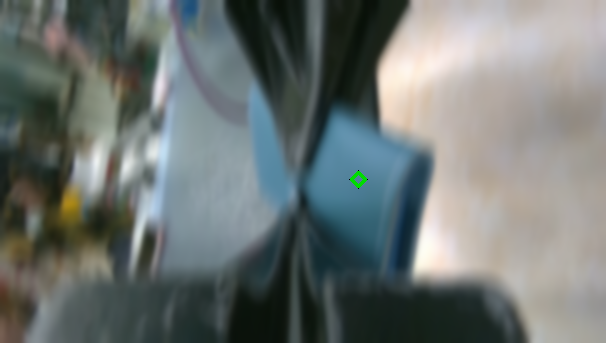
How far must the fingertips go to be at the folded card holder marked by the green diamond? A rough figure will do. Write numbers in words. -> fifty-five millimetres
